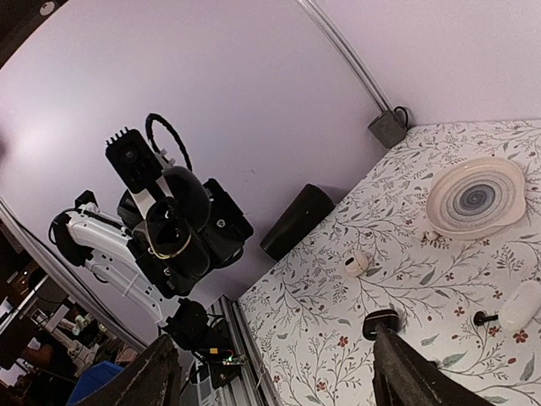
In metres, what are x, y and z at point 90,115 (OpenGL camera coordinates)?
(-0.456, 0.216, -0.607)

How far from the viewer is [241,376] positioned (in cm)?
46.5

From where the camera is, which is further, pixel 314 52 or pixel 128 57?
pixel 314 52

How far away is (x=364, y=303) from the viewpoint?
1.400 feet

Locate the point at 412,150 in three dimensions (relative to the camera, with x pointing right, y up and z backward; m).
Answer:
(0.364, 0.131, -0.683)

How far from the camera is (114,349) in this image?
3.389ft

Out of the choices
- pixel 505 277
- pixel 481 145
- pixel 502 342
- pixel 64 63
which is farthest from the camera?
pixel 64 63

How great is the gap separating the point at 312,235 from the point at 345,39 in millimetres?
569

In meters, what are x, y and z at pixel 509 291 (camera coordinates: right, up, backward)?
(0.289, -0.109, -0.257)

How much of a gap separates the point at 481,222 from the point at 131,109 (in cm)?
76.7

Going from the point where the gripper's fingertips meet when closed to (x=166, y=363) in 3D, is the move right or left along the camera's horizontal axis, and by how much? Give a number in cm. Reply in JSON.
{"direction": "left", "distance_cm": 3.7}

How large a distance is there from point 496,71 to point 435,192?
29.5 cm

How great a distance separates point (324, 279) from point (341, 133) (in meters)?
0.447

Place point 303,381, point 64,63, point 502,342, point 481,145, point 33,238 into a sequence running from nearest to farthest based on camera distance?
point 502,342, point 303,381, point 481,145, point 64,63, point 33,238

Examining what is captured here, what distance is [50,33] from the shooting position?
521 millimetres

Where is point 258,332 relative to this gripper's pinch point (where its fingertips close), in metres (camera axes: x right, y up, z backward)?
(-0.029, -0.214, -0.451)

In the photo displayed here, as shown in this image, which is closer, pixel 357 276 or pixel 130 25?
pixel 357 276

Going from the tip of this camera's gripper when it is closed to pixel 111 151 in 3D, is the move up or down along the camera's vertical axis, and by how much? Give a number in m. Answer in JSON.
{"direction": "up", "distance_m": 0.093}

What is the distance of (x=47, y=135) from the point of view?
57.8cm

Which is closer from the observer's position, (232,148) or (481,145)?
(481,145)

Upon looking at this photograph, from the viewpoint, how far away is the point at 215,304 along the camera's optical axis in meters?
0.762

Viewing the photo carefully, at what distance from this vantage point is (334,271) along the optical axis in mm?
546

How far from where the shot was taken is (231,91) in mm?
700

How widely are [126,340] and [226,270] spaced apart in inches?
14.62

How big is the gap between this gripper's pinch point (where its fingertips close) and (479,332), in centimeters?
30.5

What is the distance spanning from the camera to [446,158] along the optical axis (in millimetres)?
552

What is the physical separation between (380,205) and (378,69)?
409mm
